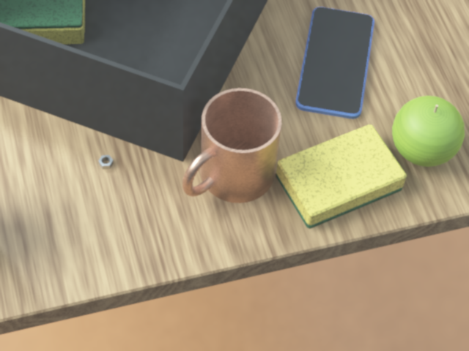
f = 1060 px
the phone at pixel (335, 63) distance to camera (millimetres):
1150
the mug at pixel (237, 131) distance from lens (millimetres):
1078
distance camera to the nut at pixel (105, 159) (millimetres):
1076
the sponge at pixel (340, 175) depth (millimetres):
1047
